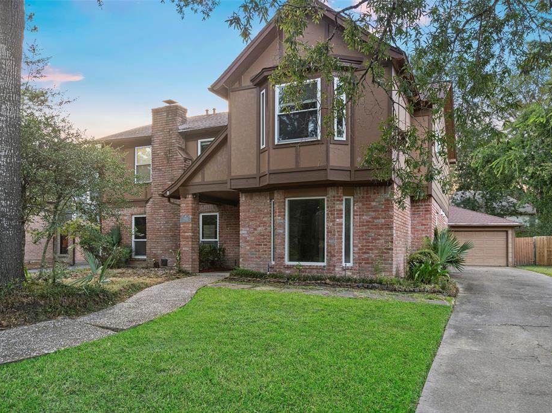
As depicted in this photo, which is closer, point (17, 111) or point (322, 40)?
point (17, 111)

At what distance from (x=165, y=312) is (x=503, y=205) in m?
35.1

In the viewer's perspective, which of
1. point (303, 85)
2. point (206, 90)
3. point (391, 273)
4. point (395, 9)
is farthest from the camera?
point (206, 90)

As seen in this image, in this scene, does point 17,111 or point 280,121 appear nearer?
point 17,111

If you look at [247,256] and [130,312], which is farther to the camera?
[247,256]

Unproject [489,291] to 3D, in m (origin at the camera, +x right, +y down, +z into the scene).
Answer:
(5.69, 2.28, 10.42)

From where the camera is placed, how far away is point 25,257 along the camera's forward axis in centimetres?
1968

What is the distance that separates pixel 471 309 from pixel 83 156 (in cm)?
843

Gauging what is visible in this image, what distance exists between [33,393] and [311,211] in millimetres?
8008

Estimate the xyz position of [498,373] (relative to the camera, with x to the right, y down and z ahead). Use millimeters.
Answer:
(2520, 1888, 4411)

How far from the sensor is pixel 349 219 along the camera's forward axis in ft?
34.5

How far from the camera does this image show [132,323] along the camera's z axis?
6.17m

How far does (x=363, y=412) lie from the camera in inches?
130

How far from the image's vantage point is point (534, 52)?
6309 millimetres

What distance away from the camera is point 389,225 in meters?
10.1

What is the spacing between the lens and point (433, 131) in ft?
22.4

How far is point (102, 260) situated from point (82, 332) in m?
10.7

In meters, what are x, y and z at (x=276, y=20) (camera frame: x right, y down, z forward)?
(0.01, -3.08, 6.56)

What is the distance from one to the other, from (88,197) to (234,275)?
438 centimetres

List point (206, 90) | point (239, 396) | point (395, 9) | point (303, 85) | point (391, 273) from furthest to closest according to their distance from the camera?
point (206, 90) → point (391, 273) → point (303, 85) → point (395, 9) → point (239, 396)

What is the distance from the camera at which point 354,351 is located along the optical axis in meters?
4.80

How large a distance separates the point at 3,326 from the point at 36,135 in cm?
371

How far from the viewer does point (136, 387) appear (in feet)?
12.6
